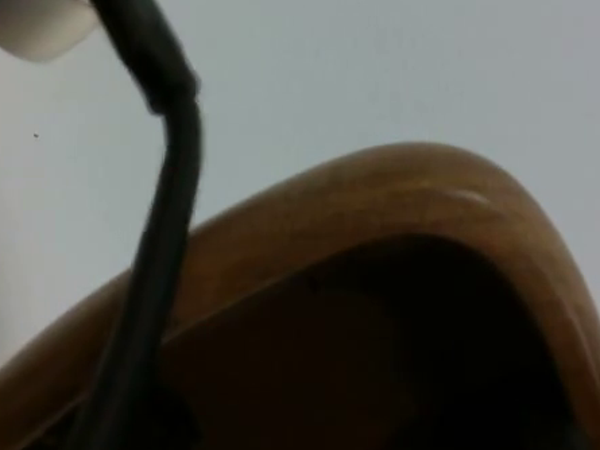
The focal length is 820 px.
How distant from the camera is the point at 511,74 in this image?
40.6cm

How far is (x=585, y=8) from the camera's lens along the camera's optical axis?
0.382 meters

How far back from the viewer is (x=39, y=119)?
0.493 metres

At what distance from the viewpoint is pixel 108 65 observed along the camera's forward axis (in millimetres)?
463

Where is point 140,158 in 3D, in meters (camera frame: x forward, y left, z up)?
(0.489, 0.096, 0.040)

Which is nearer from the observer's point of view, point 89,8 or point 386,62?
point 89,8

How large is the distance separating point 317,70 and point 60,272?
23.9 cm

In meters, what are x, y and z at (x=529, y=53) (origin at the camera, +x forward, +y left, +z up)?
(0.398, -0.109, 0.082)

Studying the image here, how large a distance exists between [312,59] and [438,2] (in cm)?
7.1

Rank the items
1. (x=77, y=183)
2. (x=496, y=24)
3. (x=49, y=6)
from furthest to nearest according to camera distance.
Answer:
(x=77, y=183) → (x=496, y=24) → (x=49, y=6)

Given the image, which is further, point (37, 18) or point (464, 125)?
point (464, 125)

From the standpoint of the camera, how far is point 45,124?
494 millimetres

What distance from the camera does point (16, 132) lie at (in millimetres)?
502

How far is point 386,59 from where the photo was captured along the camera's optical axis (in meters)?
0.417

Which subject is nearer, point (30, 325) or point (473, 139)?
point (473, 139)

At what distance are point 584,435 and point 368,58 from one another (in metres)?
0.337

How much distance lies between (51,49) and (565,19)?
31.3 cm

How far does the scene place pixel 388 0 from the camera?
40.0 cm

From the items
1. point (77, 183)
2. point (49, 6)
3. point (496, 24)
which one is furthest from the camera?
point (77, 183)

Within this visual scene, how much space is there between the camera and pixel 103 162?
49.8 cm

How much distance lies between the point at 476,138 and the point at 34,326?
34.0cm

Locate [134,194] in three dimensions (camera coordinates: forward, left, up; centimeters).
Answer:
(50.5, 10.3, 1.9)

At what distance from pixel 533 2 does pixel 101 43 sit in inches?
9.05
